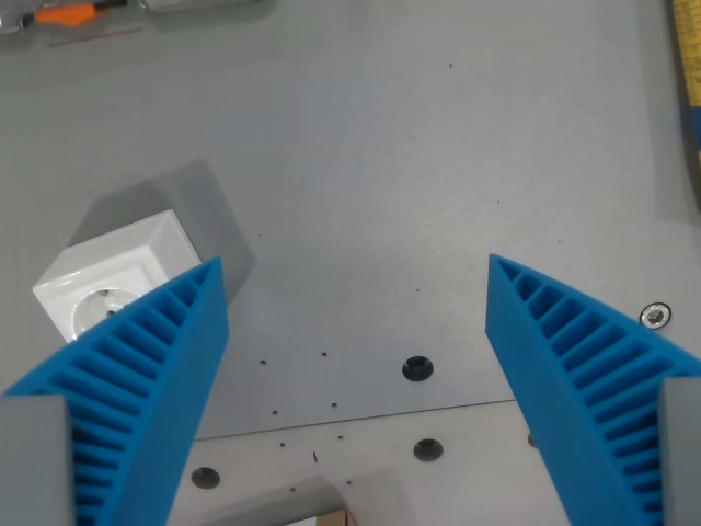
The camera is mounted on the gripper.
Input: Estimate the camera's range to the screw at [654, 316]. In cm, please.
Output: 37.4cm.
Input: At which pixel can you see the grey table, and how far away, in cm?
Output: [360, 164], 33.3cm
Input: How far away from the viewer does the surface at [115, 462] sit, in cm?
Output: 9.6cm.
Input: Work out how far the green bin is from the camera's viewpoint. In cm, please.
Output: No green bin visible.
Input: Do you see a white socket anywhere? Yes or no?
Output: Yes.
